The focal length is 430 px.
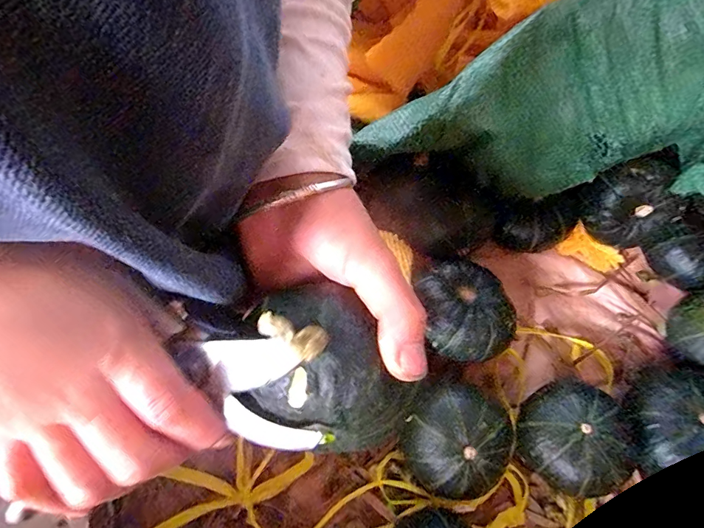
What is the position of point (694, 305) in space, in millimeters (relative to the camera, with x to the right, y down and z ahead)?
(325, 40, 408)

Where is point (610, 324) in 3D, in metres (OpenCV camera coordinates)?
(0.271, 0.063, 0.450)

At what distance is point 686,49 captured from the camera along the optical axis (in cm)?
30.6

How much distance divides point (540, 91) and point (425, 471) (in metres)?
0.329

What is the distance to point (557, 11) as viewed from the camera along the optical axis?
1.076 ft

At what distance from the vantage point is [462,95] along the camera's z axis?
0.362 m

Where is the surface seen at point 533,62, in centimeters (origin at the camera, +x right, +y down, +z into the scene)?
(14.7, -16.4, 34.9)

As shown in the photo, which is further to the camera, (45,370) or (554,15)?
(554,15)

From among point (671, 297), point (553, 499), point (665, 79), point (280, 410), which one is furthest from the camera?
point (671, 297)

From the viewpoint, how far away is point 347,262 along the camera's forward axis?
0.197m

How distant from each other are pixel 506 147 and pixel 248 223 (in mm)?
261

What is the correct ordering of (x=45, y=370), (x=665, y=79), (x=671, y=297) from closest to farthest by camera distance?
(x=45, y=370)
(x=665, y=79)
(x=671, y=297)

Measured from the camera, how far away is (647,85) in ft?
1.100

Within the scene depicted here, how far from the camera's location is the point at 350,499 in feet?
1.186

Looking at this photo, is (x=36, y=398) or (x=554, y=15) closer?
(x=36, y=398)

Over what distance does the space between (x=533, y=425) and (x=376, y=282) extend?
0.258 meters

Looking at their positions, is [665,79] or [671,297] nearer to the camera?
[665,79]

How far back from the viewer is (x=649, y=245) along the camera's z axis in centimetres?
44.1

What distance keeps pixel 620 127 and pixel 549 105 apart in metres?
0.062

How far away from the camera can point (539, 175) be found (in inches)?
15.46

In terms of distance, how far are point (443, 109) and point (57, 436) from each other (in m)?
0.348

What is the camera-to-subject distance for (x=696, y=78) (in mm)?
312

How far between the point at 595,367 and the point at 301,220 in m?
0.361
